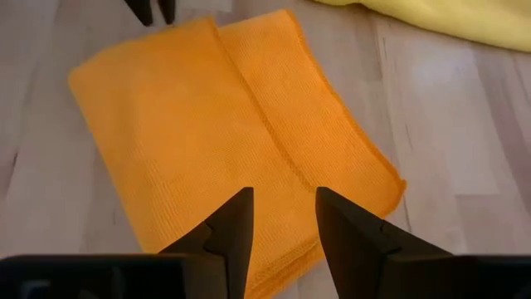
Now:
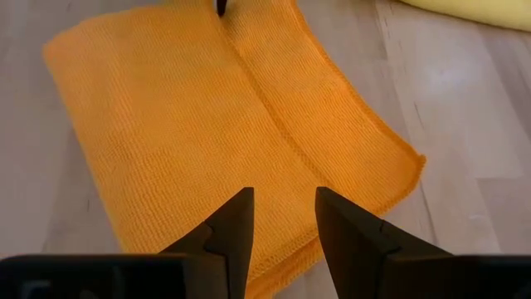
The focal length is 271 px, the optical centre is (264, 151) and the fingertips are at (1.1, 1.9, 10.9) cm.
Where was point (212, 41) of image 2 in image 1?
[220, 66]
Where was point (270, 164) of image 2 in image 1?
[271, 183]
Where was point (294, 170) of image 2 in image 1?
[292, 188]
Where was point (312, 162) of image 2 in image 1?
[308, 181]
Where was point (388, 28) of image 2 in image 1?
[386, 48]
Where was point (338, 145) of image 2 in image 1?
[332, 165]
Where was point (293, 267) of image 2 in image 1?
[289, 274]
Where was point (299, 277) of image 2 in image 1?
[294, 283]
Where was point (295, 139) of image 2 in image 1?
[294, 159]
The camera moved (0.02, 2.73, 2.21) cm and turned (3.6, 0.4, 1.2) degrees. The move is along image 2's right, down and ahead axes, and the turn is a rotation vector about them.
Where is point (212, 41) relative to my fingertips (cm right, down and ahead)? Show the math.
Same point in image 1: (220, 66)
Lens distortion: small
With the camera's turn undone = (220, 66) rotated by (-3.6, -0.4, -1.2) degrees = (217, 85)
Disparity in y = 85 - 41 = 44 px
Pixels from centre = 85 - 151 = -66 px
Depth = (focal length * move down - pixels from centre * move ahead) / disparity = (271 * 2.73 - (-66) * 2.21) / 44 = (739.83 - (-145.86)) / 44 = 885.69 / 44 = 20.1 cm
Right of the camera = (x - centre x) * depth / focal length = (212 - 264) * 20.1 / 271 = -3.9 cm
Down from the camera = (y - centre y) * depth / focal length = (41 - 151) * 20.1 / 271 = -8.2 cm
Offset = (right, down, depth) - fingertips = (-3.9, -8.2, 20.1) - (1.1, 1.9, 10.9) = (-5.0, -10.1, 9.2) cm
Would closing now pinch that exact spot? no
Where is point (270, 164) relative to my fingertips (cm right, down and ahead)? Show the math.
Same point in image 1: (271, 183)
Lens distortion: small
With the camera's turn undone = (271, 183) rotated by (-3.6, -0.4, -1.2) degrees = (270, 200)
Disparity in y = 200 - 164 = 36 px
Pixels from centre = 200 - 151 = 49 px
Depth = (focal length * move down - pixels from centre * move ahead) / disparity = (271 * 2.73 - 49 * 2.21) / 36 = (739.83 - 108.29) / 36 = 631.54 / 36 = 17.5 cm
Right of the camera = (x - centre x) * depth / focal length = (270 - 264) * 17.5 / 271 = 0.4 cm
Down from the camera = (y - centre y) * depth / focal length = (164 - 151) * 17.5 / 271 = 0.8 cm
Offset = (right, down, depth) - fingertips = (0.4, 0.8, 17.5) - (1.1, 1.9, 10.9) = (-0.7, -1.1, 6.6) cm
Would closing now pinch that exact spot? no
